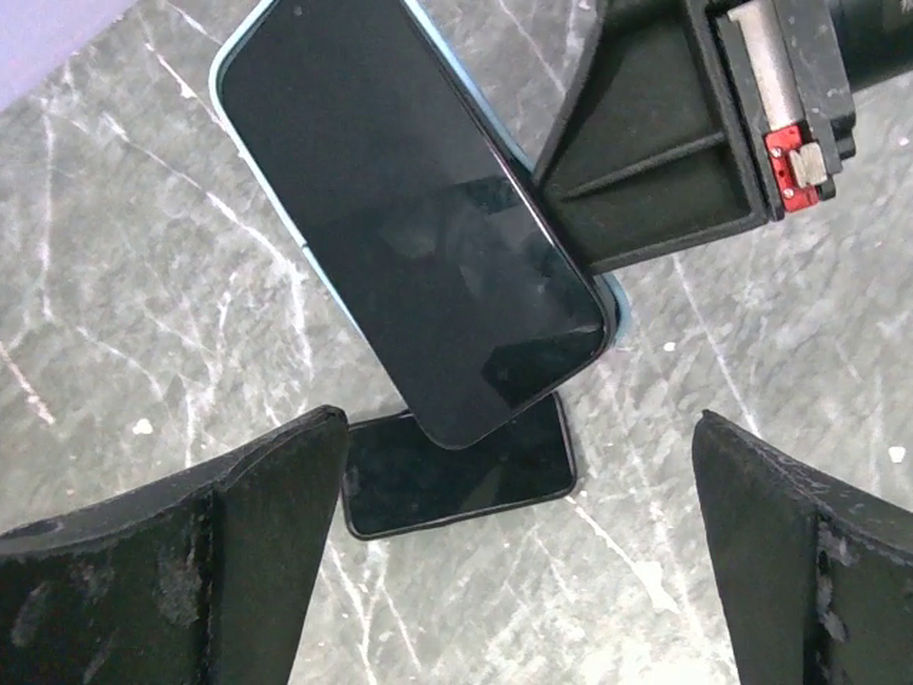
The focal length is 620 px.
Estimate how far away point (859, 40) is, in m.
0.141
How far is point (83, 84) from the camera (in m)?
0.467
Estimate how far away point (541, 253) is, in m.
0.172
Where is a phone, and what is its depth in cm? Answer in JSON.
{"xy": [374, 143], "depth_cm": 17.9}
